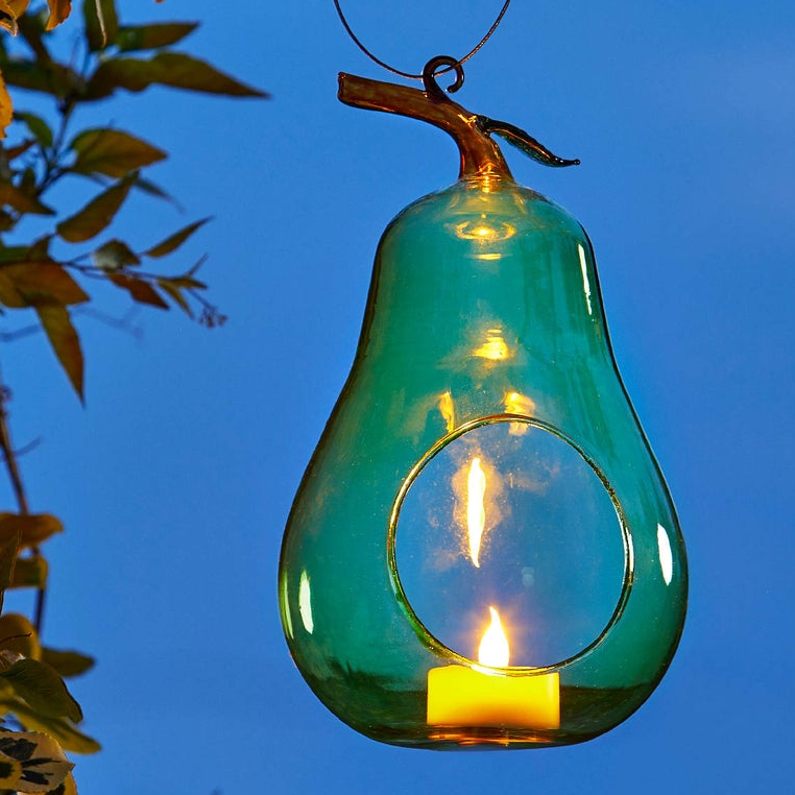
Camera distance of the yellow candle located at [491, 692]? 70.5 centimeters
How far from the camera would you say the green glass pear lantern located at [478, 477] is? 71.2 centimeters
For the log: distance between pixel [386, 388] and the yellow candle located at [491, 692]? 9.1 centimeters
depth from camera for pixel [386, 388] 73.0 centimeters
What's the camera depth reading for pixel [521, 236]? 74.4 centimeters
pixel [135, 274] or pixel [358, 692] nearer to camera pixel [358, 692]
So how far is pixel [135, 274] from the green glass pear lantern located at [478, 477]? 34.0 centimeters
